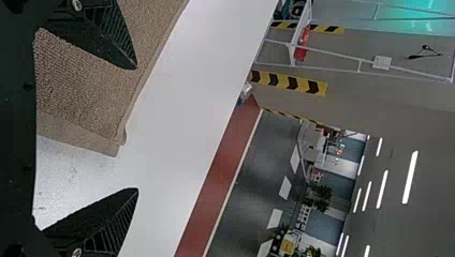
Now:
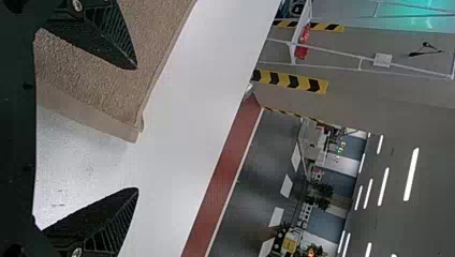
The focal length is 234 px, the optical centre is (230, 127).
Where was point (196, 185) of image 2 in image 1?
[190, 187]
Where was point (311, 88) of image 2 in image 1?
[310, 90]
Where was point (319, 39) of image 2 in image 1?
[319, 40]
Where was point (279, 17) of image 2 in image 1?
[279, 19]
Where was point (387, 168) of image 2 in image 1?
[387, 171]
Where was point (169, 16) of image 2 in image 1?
[160, 15]
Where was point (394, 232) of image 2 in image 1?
[392, 235]
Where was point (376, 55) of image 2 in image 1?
[375, 57]
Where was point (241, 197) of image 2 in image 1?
[239, 198]
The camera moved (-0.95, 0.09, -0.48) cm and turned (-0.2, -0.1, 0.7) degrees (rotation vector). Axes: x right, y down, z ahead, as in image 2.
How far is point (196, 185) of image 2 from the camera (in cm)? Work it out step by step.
Match in image 1: (190, 187)
Lens distortion: small
With the camera's turn undone = (190, 187) rotated by (0.2, 0.1, -0.7) degrees = (191, 187)
Shift in x = 191 − 196 = -5 px, too small to triangulate
Depth by eye ≈ 41.7 cm
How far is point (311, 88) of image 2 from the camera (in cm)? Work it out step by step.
Match in image 1: (310, 90)
Lens distortion: small
With the camera's turn undone = (310, 90) rotated by (0.2, 0.1, -0.7) degrees = (310, 88)
Shift in x = 310 − 311 = -1 px, too small to triangulate
Depth by eye ≈ 213.2 cm
